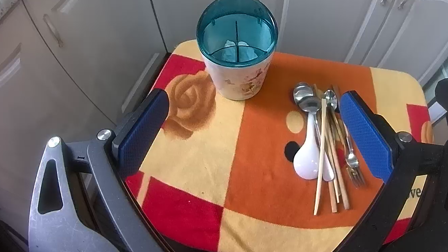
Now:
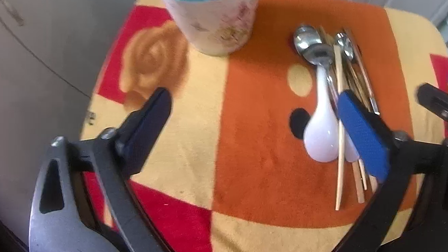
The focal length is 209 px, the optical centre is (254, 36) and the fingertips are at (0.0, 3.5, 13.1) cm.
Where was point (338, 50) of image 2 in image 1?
[324, 103]
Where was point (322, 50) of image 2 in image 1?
[314, 102]
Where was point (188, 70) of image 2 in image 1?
[215, 109]
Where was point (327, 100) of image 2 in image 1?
[313, 137]
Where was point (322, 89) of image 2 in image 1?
[310, 129]
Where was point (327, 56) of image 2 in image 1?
[317, 106]
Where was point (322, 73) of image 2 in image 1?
[311, 118]
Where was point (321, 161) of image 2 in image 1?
[305, 178]
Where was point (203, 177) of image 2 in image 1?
[220, 184]
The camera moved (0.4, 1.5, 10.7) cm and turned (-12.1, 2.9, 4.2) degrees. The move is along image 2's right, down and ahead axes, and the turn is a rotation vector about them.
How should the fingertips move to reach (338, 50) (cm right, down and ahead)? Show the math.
Same point in image 1: (324, 103)
Lens distortion: too large to triangulate
Depth by eye ≈ 24.8 cm
Right of the camera ≈ 10.7 cm
Down from the camera ≈ 1.8 cm
From the fingertips = (right, down, depth) − fingertips = (10.7, 1.8, 24.8) − (0.0, 3.5, 13.1) = (10.7, -1.7, 11.7) cm
Between the fingers? no
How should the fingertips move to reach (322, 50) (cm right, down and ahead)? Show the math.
Same point in image 1: (314, 102)
Lens distortion: too large to triangulate
Depth by eye ≈ 25.8 cm
Right of the camera ≈ 8.9 cm
Down from the camera ≈ 1.9 cm
From the fingertips = (right, down, depth) − fingertips = (8.9, 1.9, 25.8) − (0.0, 3.5, 13.1) = (8.9, -1.6, 12.7) cm
Between the fingers? no
